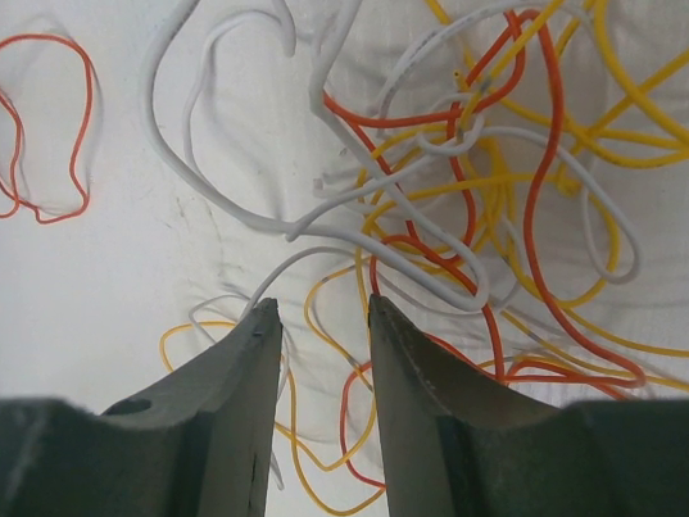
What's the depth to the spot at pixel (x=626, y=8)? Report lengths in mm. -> Close to 104 millimeters.
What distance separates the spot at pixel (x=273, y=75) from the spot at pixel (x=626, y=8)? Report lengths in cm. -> About 9.6 centimeters apart.
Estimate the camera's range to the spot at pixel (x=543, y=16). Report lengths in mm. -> It's about 108 millimeters away.
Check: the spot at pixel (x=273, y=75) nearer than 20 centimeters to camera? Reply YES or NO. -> YES
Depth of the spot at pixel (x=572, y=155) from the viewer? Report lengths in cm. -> Estimated at 12.1 centimeters.
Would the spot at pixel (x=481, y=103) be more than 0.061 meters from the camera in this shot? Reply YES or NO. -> YES
